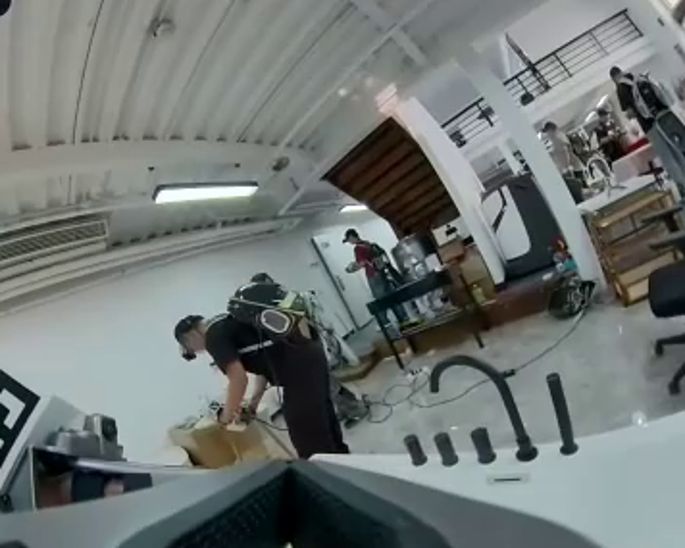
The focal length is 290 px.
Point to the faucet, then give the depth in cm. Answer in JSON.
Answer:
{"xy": [514, 416], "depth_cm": 56.6}

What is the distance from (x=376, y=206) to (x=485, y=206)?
1599mm

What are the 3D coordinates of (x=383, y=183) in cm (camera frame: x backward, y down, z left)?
(-382.4, -117.5, -54.9)

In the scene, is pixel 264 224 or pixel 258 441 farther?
pixel 264 224

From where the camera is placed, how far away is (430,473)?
676mm

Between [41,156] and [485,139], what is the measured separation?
18.572ft

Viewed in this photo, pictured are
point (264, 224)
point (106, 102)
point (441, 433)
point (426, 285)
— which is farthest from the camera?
point (264, 224)

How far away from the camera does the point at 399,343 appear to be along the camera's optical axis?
316.0 centimetres

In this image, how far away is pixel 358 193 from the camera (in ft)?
12.93

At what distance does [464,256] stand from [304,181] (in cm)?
196.8

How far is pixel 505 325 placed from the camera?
2.55 metres

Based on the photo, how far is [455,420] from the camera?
1647 mm

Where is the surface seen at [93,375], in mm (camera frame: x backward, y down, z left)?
(-1916, 867, 2190)

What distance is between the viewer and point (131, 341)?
90.71 inches

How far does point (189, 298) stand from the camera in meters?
2.92

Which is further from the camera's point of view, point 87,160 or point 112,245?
point 112,245

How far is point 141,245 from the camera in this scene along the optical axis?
2444 mm

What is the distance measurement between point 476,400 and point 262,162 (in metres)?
2.69
